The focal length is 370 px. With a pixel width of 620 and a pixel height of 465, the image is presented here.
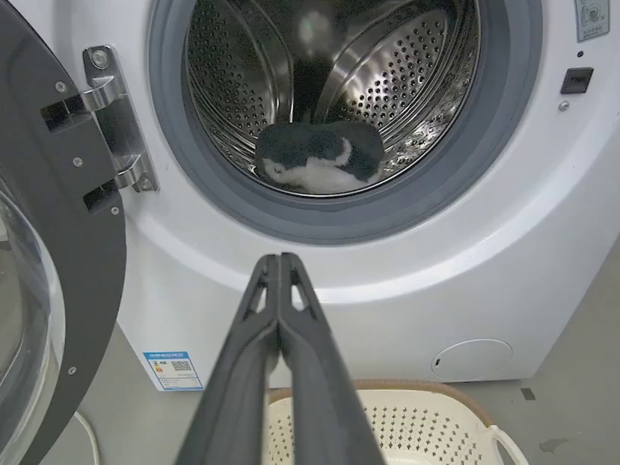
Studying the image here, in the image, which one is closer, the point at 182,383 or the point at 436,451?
the point at 436,451

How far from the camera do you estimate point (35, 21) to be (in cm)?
26.2

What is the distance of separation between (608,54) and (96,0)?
42.6cm

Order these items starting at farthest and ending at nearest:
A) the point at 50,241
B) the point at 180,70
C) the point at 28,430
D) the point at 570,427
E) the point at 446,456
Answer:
the point at 570,427 > the point at 446,456 > the point at 180,70 > the point at 50,241 > the point at 28,430

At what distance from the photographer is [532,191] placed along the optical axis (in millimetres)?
396

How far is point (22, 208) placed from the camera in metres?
0.248

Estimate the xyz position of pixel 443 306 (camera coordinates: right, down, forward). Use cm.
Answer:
(16.6, 9.3, 47.4)

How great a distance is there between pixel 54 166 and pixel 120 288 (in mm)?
140

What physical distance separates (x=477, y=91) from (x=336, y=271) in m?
0.244

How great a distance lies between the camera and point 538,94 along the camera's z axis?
1.114ft

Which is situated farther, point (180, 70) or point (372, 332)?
point (372, 332)

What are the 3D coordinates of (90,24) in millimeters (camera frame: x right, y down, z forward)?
(-182, -174, 284)

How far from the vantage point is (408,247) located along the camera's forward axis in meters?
0.439

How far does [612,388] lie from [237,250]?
64.0 centimetres

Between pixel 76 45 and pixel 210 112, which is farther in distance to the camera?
pixel 210 112

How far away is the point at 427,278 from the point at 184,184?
303 mm

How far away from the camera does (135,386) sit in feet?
2.069

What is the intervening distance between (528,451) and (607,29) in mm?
537

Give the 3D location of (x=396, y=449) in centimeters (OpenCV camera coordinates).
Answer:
(12.2, 30.9, 52.1)

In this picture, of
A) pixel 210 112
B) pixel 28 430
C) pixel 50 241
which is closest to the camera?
pixel 28 430

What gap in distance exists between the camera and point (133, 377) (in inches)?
25.35

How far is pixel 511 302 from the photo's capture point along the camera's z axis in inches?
18.68

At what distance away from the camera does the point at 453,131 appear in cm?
40.7
